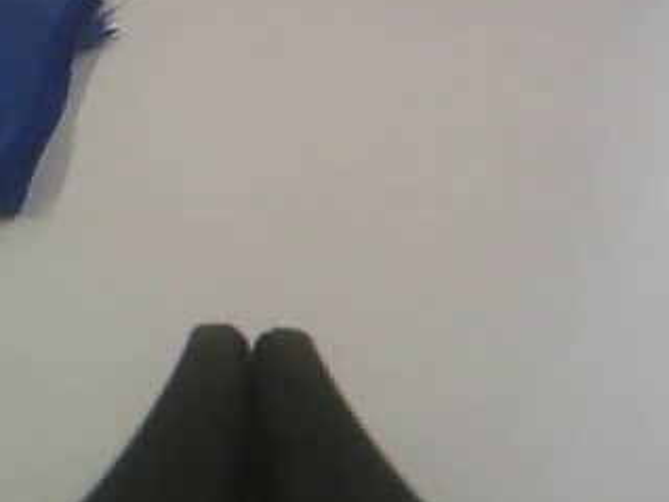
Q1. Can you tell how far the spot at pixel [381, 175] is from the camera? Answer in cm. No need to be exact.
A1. approximately 40 cm

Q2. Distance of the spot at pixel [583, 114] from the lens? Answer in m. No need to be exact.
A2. approximately 0.44 m

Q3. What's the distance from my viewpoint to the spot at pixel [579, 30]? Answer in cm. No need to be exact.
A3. approximately 49 cm

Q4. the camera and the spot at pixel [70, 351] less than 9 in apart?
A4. no

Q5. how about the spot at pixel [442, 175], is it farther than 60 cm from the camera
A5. no

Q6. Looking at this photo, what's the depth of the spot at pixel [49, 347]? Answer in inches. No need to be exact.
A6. approximately 13 in

